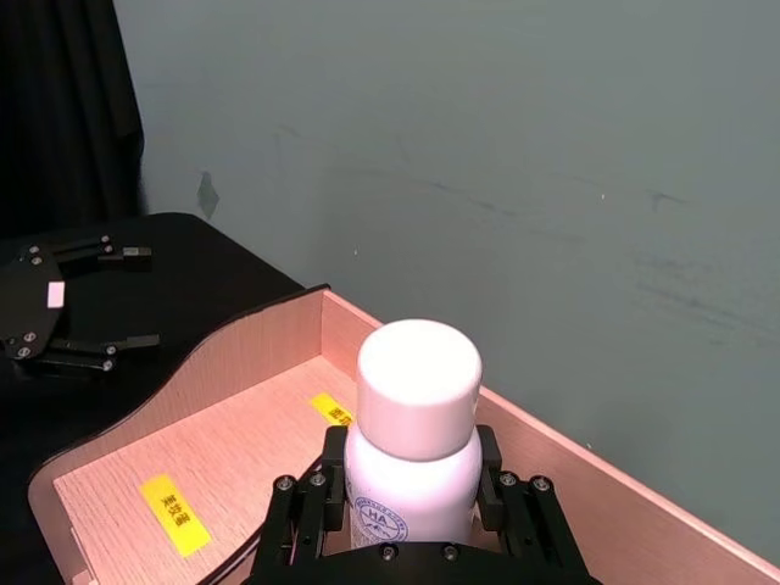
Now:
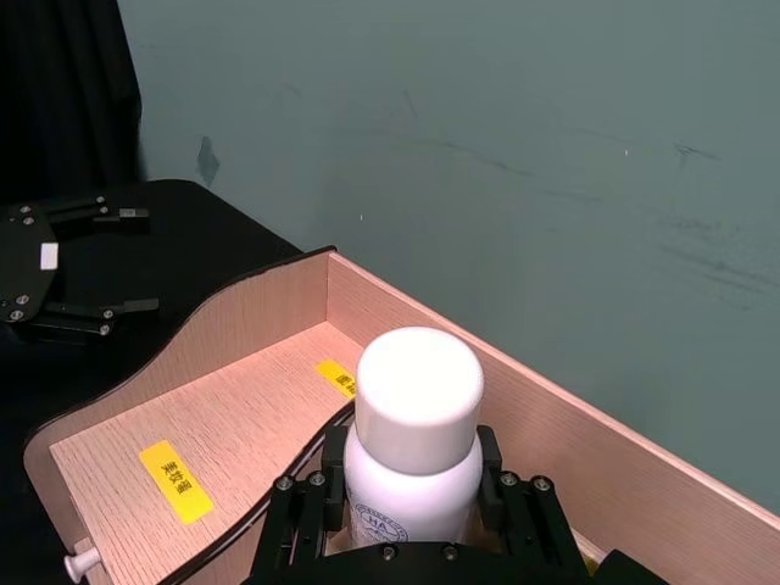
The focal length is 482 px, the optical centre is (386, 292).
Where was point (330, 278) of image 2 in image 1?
[324, 315]
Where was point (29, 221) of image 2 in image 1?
[37, 261]
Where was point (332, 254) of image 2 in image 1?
[326, 292]
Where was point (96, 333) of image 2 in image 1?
[99, 368]
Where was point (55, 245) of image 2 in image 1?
[62, 284]
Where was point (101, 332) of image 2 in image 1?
[104, 367]
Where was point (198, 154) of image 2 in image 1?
[198, 188]
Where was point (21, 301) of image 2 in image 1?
[28, 338]
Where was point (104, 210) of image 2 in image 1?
[108, 249]
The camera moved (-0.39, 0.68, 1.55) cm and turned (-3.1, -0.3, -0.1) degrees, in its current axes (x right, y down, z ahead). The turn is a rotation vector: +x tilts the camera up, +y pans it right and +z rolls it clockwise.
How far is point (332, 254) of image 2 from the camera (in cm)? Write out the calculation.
In image 1: (326, 292)
Lens distortion: small
With the camera's turn undone = (326, 292) rotated by (3.1, 0.3, 0.1) degrees = (328, 266)
Disparity in y = 266 - 254 = 12 px
Pixels from centre = 266 - 292 = -26 px
Depth = (focal length · move down - pixels from centre · move ahead) / disparity = (482 · 0.68 - (-26) · 1.55) / 12 = (327.76 - (-40.3)) / 12 = 368.06 / 12 = 30.7 cm
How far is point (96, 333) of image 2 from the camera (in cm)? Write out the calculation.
In image 1: (99, 368)
Lens distortion: small
With the camera's turn undone = (99, 368) rotated by (3.1, 0.3, 0.1) degrees = (104, 341)
Disparity in x = 104 - 96 = 8 px, too small to triangulate
Depth ≈ 26.4 cm
